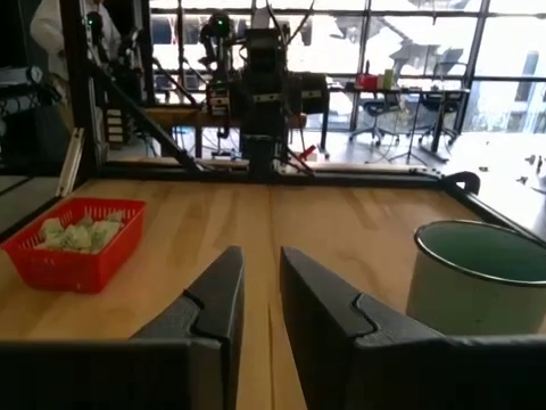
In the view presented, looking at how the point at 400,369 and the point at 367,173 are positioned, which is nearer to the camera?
the point at 400,369

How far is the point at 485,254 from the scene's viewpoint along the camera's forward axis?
0.369 m

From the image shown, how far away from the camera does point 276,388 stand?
290mm

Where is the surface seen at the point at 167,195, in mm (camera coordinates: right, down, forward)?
(-196, -18, 674)

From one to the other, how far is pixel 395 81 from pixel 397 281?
156.58 inches

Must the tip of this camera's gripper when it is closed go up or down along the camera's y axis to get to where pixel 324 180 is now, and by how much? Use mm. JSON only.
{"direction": "up", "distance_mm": 68}

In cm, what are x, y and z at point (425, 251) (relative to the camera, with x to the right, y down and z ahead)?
(12.4, 3.8, 31.9)

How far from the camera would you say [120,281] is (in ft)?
1.337

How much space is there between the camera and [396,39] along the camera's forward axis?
4038 millimetres

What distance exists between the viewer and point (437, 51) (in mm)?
4061

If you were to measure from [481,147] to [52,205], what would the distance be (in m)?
4.392

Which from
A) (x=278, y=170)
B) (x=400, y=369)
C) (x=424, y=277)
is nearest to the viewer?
(x=400, y=369)

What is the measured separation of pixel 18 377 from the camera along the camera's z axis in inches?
1.25

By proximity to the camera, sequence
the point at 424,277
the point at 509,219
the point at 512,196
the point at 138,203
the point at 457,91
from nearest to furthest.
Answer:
the point at 424,277
the point at 138,203
the point at 509,219
the point at 512,196
the point at 457,91

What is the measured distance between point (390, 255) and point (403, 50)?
4.126m

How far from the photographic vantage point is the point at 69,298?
370 millimetres

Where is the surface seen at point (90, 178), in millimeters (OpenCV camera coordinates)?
(-380, -56, 735)

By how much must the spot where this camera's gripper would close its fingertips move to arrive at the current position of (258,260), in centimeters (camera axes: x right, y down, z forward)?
(-1.8, 5.2, 36.4)

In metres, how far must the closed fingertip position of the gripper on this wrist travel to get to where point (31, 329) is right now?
0.326

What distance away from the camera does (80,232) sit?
0.389m

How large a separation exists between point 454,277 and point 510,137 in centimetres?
455.2

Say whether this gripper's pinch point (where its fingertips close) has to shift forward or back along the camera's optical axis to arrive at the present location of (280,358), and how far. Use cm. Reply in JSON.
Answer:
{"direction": "forward", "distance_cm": 21.2}

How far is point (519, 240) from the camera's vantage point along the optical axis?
1.160ft

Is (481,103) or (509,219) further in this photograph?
(481,103)

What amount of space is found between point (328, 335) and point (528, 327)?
299mm

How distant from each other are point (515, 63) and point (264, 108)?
14.465 ft

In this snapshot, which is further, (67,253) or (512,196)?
(512,196)
